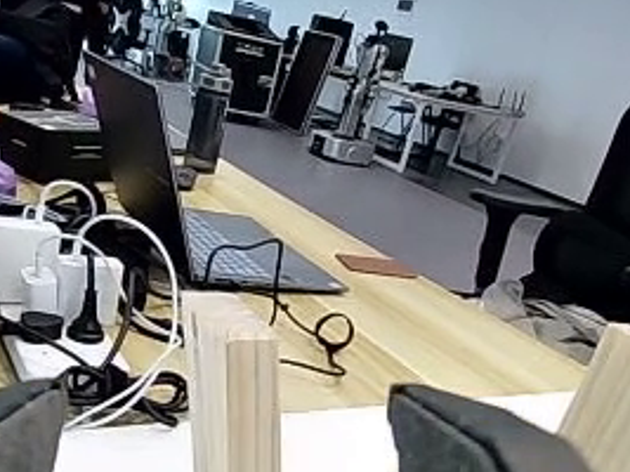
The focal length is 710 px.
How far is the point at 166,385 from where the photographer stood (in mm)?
608

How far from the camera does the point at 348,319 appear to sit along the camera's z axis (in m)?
0.92

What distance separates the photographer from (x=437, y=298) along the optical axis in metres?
1.14

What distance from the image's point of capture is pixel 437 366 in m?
0.85

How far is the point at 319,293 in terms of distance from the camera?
3.299 ft

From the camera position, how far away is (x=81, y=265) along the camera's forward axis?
0.63 meters

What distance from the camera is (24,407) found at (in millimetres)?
82

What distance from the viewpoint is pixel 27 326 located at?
58.7 centimetres

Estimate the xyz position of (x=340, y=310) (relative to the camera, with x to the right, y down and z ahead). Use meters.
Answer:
(0.034, 0.099, 0.963)

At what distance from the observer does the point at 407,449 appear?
0.306ft
